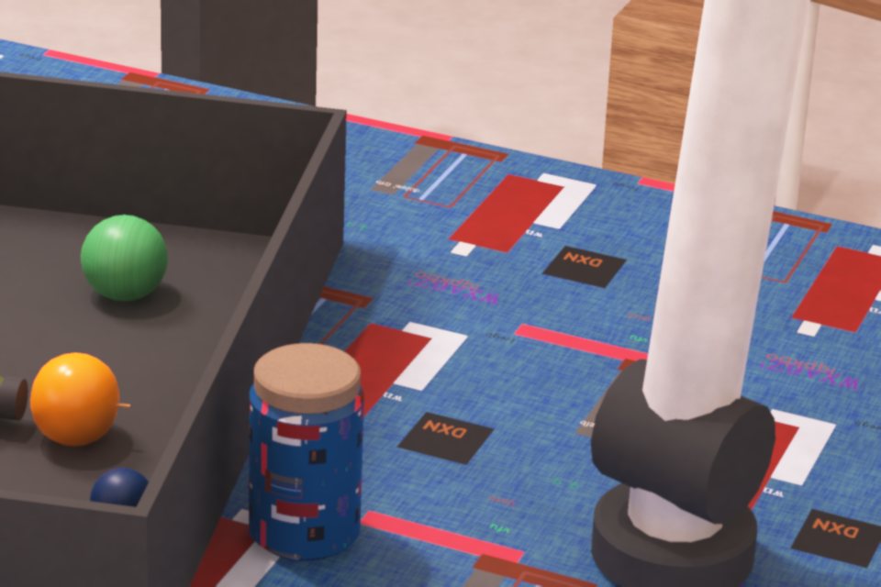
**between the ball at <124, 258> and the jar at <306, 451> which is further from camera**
the ball

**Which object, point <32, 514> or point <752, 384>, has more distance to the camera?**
point <752, 384>

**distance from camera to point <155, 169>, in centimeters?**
219 cm

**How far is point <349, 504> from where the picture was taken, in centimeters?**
179 cm

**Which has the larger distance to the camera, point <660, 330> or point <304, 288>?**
point <304, 288>

